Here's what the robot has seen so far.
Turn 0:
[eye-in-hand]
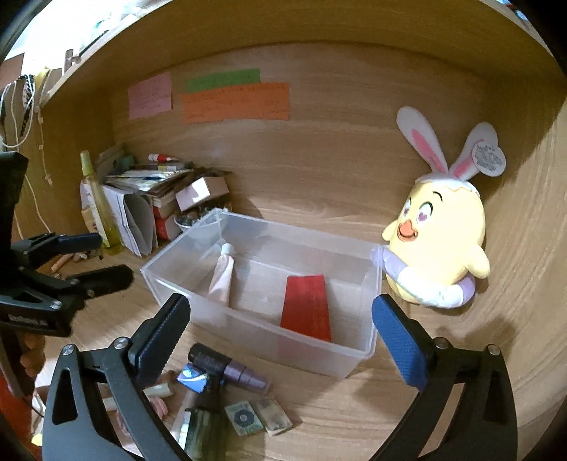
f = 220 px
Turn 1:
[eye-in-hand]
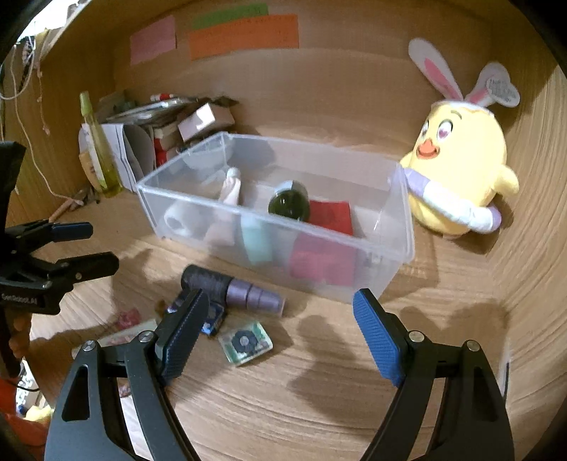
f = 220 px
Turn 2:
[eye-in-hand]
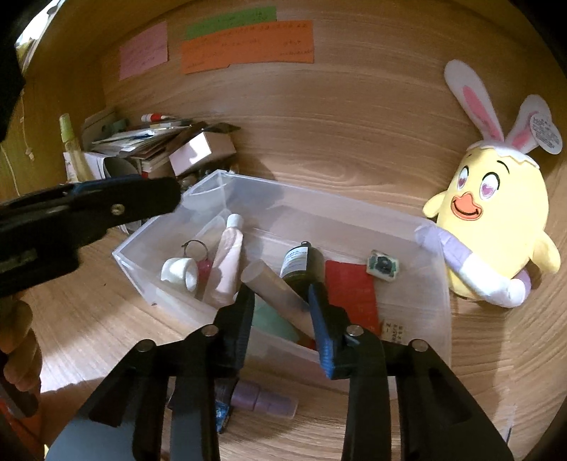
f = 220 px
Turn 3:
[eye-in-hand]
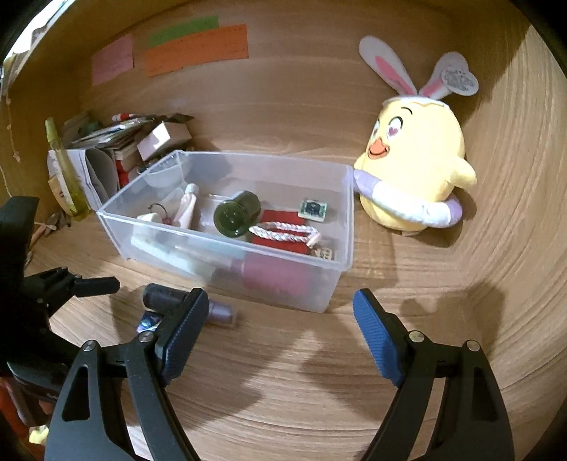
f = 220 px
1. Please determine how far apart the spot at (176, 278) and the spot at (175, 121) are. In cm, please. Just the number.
26.9
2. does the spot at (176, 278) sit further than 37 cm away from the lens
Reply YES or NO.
NO
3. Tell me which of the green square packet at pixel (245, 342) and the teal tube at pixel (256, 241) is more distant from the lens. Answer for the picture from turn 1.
teal tube
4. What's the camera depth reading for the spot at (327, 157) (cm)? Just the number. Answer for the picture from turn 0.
32.9
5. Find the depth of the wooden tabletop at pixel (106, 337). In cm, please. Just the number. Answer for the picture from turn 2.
16.0
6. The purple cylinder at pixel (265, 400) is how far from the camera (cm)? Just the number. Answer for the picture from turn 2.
11.9
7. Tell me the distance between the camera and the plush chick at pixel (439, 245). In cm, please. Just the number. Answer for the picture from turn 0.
19.7
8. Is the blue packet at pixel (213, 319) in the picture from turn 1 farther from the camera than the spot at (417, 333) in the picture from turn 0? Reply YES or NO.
YES
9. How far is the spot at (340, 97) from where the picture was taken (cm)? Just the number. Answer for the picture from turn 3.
27.6
